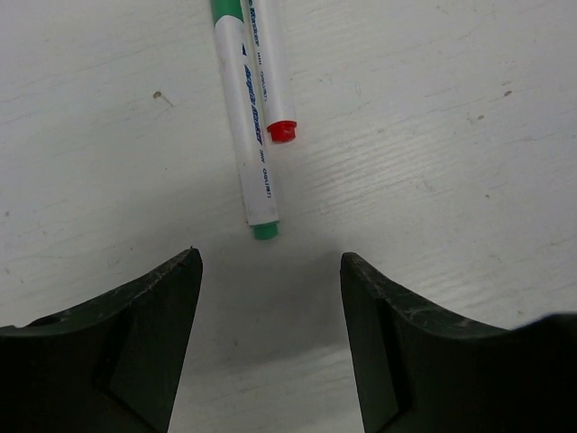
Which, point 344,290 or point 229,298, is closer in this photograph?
point 344,290

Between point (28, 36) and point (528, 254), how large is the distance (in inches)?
9.54

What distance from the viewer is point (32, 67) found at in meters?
0.16

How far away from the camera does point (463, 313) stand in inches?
6.20

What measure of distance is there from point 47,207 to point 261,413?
13.7 centimetres

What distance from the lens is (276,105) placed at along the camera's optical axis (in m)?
0.14

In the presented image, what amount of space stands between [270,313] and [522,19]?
0.17 meters

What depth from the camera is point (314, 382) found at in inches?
6.36

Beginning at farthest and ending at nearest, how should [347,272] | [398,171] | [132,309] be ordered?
[398,171]
[347,272]
[132,309]

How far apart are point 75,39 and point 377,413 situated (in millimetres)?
186

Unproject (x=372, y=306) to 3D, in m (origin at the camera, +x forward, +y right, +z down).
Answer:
(0.095, 0.024, 0.023)

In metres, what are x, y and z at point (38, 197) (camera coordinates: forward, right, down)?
(0.160, -0.111, -0.010)

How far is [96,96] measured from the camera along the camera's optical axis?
0.513 ft

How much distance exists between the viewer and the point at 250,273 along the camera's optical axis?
0.16 meters

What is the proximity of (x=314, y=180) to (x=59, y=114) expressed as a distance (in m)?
0.12

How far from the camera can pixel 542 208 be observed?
154 mm

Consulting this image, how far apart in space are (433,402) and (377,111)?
0.12 metres

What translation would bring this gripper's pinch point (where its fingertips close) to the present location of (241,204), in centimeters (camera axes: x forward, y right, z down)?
(0.8, -1.3, -2.4)

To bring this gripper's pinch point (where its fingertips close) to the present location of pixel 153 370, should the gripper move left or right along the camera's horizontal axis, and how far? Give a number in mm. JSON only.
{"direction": "left", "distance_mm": 30}

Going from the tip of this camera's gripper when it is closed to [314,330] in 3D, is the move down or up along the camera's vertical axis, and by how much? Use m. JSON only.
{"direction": "down", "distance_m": 0.033}

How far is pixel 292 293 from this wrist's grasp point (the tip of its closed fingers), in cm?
2.2

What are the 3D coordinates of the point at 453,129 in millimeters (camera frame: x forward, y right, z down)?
(153, 75, -39)

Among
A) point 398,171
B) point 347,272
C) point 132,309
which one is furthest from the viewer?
point 398,171

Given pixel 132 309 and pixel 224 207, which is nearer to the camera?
pixel 132 309

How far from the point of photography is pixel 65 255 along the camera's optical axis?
0.529 ft

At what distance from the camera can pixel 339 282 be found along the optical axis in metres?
0.16
